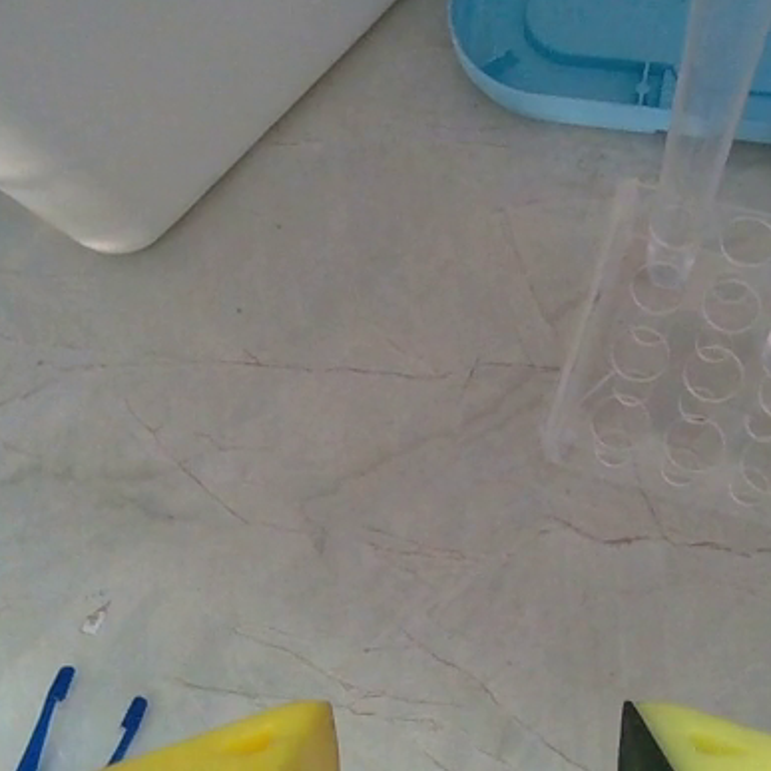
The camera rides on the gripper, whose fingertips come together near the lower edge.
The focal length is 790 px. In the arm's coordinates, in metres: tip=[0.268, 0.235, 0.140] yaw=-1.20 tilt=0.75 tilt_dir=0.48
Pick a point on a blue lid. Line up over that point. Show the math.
Blue lid: pixel (566, 44)
Going straight down, the gripper lands at: (524, 706)
Gap right in the picture ≈ 0.019 m
Gap up in the picture ≈ 0.207 m
Picture right, in the arm's axes = (cos(yaw), sin(yaw)) = (cos(-1.20), sin(-1.20)) = (0.362, -0.932)
Picture up, in the arm's axes = (-sin(yaw), cos(yaw)) = (0.932, 0.362)
Move = gap right * picture right + gap up * picture up = 0.019 * (0.362, -0.932) + 0.207 * (0.932, 0.362) = (0.200, 0.057) m
Goal = tip + move = (0.268, 0.235) + (0.200, 0.057) = (0.468, 0.292) m
Length of the move = sqrt(0.200^2 + 0.057^2) = 0.208 m
Lined up before moving (within 0.02 m)? 0.208 >= 0.02, so no
